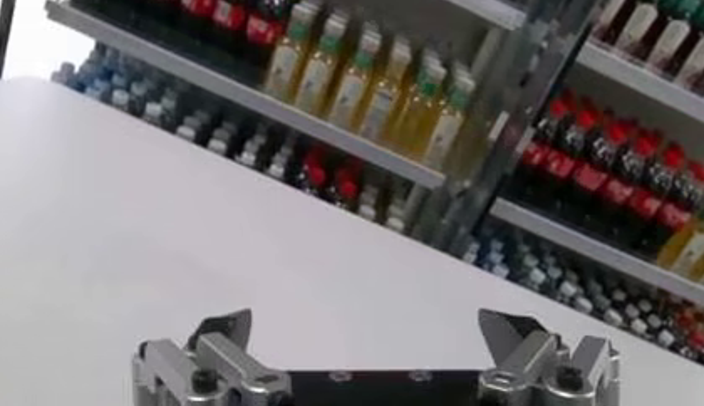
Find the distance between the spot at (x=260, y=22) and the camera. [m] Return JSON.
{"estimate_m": 1.092}
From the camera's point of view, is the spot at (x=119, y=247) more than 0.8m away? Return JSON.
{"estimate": false}
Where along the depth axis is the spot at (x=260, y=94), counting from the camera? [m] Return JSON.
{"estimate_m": 1.124}
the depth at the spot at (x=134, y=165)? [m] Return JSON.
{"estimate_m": 0.540}
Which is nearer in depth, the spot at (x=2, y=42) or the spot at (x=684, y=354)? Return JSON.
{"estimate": "spot at (x=2, y=42)"}
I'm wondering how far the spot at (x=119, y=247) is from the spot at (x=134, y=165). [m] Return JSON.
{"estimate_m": 0.135}
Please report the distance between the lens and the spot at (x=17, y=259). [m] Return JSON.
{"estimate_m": 0.376}
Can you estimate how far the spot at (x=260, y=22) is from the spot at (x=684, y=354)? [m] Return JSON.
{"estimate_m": 1.238}
